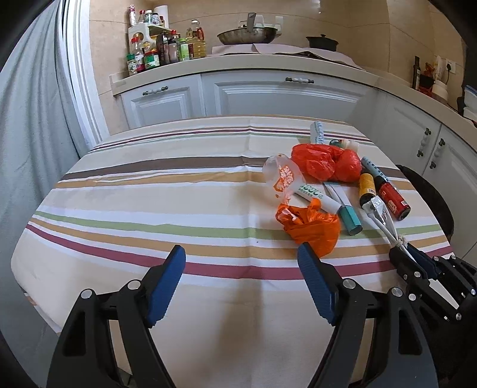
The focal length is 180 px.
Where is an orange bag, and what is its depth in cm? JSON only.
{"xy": [305, 224], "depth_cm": 14.2}
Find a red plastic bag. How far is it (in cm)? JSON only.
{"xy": [323, 162], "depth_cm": 21.2}
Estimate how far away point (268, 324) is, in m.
0.110
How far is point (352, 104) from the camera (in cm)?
63.9
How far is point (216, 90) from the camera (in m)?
0.639
